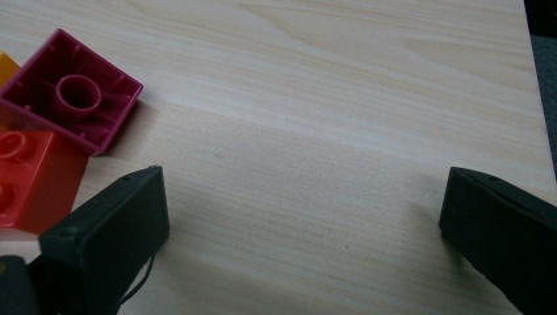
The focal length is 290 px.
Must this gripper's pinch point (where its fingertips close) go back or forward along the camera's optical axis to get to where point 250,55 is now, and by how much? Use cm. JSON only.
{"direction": "forward", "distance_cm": 2.3}

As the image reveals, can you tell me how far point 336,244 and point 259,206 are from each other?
1.16 inches

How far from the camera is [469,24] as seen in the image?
14.4 centimetres

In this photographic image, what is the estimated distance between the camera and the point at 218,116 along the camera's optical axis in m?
0.119

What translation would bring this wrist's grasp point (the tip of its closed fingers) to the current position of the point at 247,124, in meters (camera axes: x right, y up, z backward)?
(-0.021, 0.020, -0.005)

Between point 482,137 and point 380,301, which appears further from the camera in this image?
point 482,137

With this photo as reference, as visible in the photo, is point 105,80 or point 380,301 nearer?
point 380,301

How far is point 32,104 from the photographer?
9.3 cm

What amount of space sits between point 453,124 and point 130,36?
156mm

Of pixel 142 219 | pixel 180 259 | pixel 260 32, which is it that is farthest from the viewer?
pixel 260 32

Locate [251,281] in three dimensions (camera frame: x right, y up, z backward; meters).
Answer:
(-0.008, -0.040, -0.090)

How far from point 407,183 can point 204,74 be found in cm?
9.8

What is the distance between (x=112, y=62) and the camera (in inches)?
5.27

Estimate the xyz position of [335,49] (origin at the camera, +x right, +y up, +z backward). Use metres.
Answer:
(0.028, 0.052, -0.137)

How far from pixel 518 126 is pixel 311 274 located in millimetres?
104

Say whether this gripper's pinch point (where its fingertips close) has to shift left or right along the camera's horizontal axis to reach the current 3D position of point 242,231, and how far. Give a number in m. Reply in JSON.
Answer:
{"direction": "left", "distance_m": 0.021}

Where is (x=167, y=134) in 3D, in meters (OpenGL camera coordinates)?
(-0.045, 0.009, -0.115)

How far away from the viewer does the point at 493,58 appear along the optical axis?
133 millimetres

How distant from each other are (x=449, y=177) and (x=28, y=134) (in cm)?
12.9

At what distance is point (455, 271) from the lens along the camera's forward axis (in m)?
0.091

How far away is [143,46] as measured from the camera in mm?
139

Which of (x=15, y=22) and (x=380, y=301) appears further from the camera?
(x=15, y=22)

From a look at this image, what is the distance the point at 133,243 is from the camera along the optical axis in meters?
0.065

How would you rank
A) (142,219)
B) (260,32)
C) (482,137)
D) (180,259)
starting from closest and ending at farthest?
(142,219), (180,259), (482,137), (260,32)

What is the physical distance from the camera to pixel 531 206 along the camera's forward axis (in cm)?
6.1

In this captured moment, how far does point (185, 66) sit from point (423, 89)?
0.108 meters

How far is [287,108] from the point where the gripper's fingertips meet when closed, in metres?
0.029
